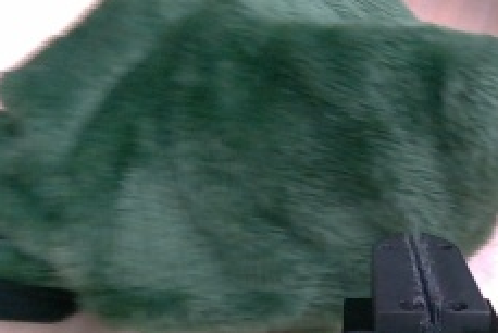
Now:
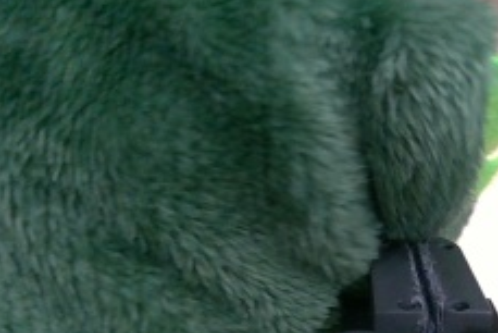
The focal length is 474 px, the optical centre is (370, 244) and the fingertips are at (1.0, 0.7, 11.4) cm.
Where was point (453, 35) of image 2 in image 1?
[487, 71]
